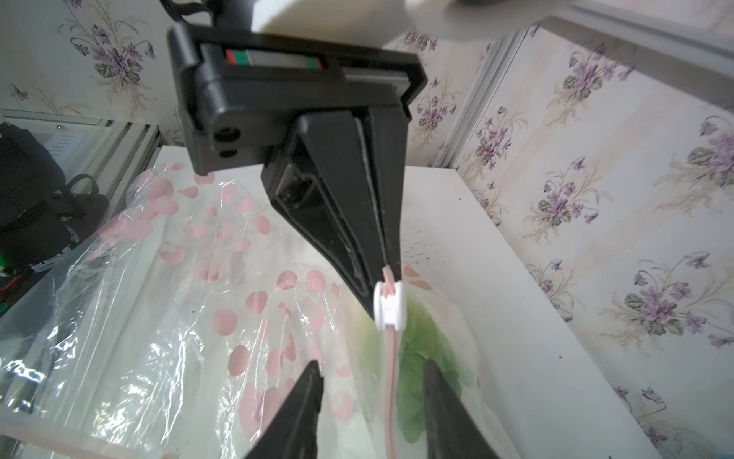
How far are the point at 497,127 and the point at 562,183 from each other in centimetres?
21.4

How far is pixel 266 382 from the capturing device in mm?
290

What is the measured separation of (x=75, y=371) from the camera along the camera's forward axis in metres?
0.256

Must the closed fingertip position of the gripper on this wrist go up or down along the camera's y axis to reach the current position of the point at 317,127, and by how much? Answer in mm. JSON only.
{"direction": "up", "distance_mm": 81}

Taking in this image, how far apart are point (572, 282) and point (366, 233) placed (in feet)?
1.875

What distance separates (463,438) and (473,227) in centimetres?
57.8

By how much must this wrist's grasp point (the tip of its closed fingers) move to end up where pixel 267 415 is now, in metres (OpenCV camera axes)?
(-0.109, 0.134, 0.175)

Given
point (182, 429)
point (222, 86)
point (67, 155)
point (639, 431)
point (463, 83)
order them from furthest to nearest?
point (463, 83) > point (67, 155) > point (639, 431) > point (182, 429) > point (222, 86)

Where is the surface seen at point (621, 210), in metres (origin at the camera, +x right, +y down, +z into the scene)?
(0.424, -0.027, 0.433)

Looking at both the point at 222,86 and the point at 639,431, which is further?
the point at 639,431

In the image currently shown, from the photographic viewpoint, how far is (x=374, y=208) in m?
0.101

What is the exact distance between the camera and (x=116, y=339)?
278 mm

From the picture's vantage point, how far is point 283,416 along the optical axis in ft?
0.224

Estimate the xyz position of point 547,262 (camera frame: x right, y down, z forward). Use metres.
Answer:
(0.373, 0.068, 0.541)

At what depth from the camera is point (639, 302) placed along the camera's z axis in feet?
1.359

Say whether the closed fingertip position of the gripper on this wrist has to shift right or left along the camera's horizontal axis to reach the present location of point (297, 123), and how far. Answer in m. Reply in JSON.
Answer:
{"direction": "left", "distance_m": 0.024}

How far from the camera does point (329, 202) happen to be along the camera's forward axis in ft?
0.315

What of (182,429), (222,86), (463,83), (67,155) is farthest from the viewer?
(463,83)

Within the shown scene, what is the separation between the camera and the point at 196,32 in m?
0.070

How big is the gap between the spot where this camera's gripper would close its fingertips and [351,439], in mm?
244

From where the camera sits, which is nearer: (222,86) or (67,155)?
(222,86)

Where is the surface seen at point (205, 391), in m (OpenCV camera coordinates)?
(-0.174, 0.161, 0.271)

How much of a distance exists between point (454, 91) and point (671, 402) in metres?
0.677

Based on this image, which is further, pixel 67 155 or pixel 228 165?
pixel 67 155

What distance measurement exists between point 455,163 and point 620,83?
388 mm

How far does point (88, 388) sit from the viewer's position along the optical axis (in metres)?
0.250
